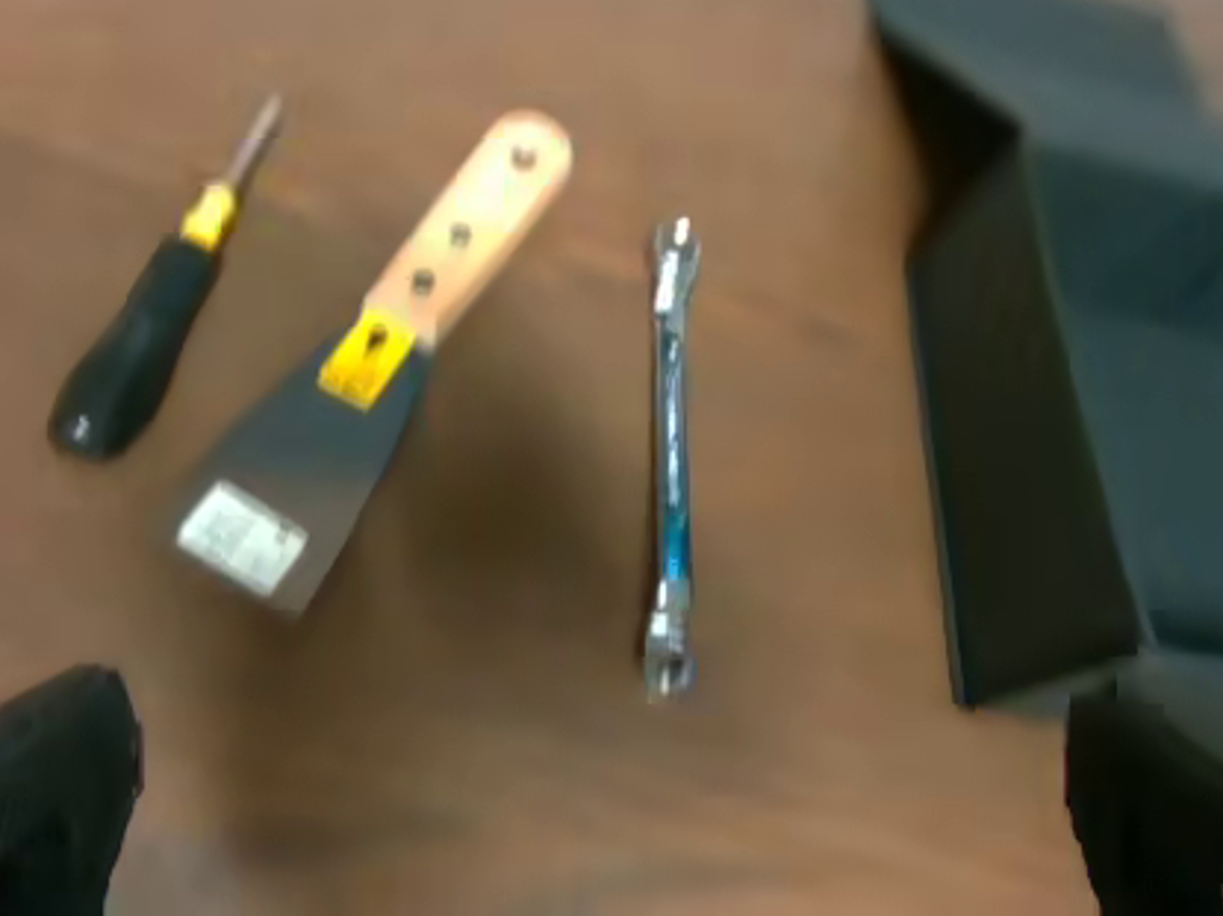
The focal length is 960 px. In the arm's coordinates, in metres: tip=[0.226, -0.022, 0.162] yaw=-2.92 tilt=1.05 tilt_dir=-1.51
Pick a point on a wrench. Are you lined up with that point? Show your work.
Wrench: at (673, 248)
Spot straight below the gripper: (411, 886)
Error right in the picture: about 0.071 m
Error up in the picture: about 0.214 m
Picture right, in the arm's axes = (cos(yaw), sin(yaw)) = (cos(-2.92), sin(-2.92)) = (-0.976, -0.220)
Picture up, in the arm's axes = (-sin(yaw), cos(yaw)) = (0.220, -0.976)
Move = error right * picture right + error up * picture up = 0.071 * (-0.976, -0.220) + 0.214 * (0.220, -0.976) = (-0.022, -0.224) m
Goal = tip + move = (0.226, -0.022) + (-0.022, -0.224) = (0.204, -0.246) m
Length of the move = sqrt((-0.022)^2 + (-0.224)^2) = 0.225 m
Lined up (within 0.02 m)? 0.225 >= 0.02, so no
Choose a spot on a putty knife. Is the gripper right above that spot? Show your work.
Putty knife: at (287, 475)
Spot straight below the gripper: (411, 886)
Error right in the picture: about -0.049 m
Error up in the picture: about 0.103 m
Picture right, in the arm's axes = (cos(yaw), sin(yaw)) = (cos(-2.92), sin(-2.92)) = (-0.976, -0.220)
Picture up, in the arm's axes = (-sin(yaw), cos(yaw)) = (0.220, -0.976)
Move = error right * picture right + error up * picture up = -0.049 * (-0.976, -0.220) + 0.103 * (0.220, -0.976) = (0.070, -0.090) m
Goal = tip + move = (0.226, -0.022) + (0.070, -0.090) = (0.296, -0.112) m
Length of the move = sqrt(0.070^2 + (-0.090)^2) = 0.114 m
Lined up (within 0.02 m)? 0.114 >= 0.02, so no
